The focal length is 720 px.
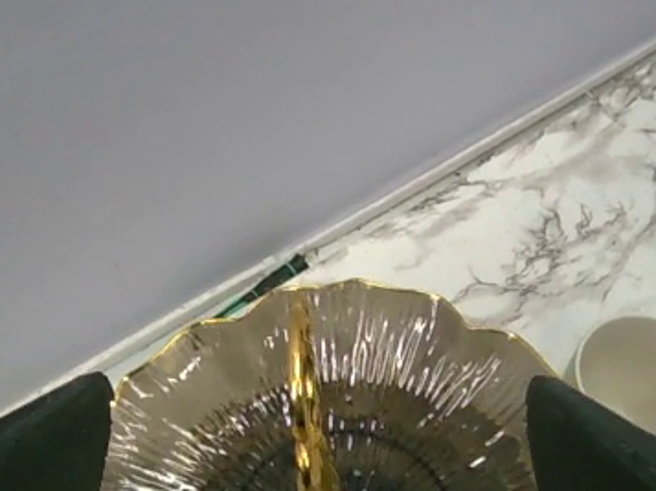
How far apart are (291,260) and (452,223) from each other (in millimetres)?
135

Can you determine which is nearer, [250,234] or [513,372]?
[513,372]

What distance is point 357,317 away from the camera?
0.26 m

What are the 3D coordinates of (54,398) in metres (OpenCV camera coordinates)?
(-0.049, 0.027, 0.128)

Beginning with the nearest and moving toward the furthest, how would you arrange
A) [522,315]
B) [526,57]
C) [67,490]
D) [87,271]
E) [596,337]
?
[67,490] → [596,337] → [87,271] → [522,315] → [526,57]

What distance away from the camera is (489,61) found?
0.59 m

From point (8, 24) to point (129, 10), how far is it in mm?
60

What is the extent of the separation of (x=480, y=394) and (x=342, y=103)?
322 mm

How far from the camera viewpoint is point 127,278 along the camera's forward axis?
0.50 m

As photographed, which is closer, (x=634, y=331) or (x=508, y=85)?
(x=634, y=331)

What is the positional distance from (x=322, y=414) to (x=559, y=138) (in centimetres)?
46.9

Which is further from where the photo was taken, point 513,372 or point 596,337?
point 596,337

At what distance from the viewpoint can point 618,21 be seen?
2.185 ft

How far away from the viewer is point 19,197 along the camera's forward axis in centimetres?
41.2

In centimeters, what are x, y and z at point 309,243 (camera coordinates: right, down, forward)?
(-1.5, -0.1, 58.4)

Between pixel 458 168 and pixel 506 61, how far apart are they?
3.73 inches

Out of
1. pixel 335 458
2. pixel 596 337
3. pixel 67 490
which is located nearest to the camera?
pixel 67 490

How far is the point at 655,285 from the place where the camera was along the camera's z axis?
54.3 centimetres

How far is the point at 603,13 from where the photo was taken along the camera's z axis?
2.116 feet

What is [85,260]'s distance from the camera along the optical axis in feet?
1.54

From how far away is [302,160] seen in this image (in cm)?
53.3

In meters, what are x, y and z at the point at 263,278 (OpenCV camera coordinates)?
(-0.050, 0.027, 0.568)

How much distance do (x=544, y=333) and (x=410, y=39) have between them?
0.764ft
